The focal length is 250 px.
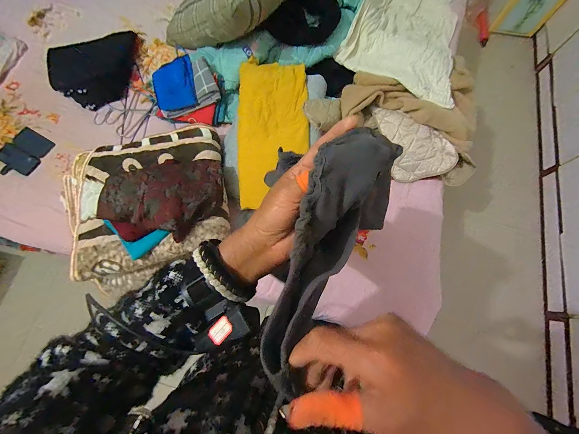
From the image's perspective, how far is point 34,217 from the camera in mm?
1086

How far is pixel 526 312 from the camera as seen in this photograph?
4.943ft

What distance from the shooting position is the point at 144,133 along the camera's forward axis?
1056 mm

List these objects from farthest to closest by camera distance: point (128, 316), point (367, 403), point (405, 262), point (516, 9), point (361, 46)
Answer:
1. point (516, 9)
2. point (361, 46)
3. point (405, 262)
4. point (128, 316)
5. point (367, 403)

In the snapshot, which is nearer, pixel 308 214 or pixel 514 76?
pixel 308 214

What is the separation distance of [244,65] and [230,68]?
0.06m

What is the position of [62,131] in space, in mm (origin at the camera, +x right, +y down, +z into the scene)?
(-902, -342, 1012)

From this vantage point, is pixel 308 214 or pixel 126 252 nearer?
pixel 308 214

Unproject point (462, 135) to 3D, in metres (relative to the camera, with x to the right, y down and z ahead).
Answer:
(0.658, -0.313, 0.969)

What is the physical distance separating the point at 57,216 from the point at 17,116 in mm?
418

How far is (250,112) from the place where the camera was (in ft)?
3.11

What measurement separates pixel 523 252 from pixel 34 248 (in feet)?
8.78

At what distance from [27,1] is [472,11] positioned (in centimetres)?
275.9

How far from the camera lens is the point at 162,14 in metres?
1.38

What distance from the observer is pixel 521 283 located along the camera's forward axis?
1565mm

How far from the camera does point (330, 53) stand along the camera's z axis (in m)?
1.03

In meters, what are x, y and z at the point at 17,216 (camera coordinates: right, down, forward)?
(-1.128, -0.002, 1.053)

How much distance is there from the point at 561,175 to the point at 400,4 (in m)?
1.39

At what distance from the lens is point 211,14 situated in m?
0.85

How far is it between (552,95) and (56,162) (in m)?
2.80

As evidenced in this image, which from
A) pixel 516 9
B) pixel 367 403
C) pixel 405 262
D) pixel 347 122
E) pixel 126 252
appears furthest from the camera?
pixel 516 9

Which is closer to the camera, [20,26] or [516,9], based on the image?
[20,26]

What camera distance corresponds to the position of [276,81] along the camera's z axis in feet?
3.20
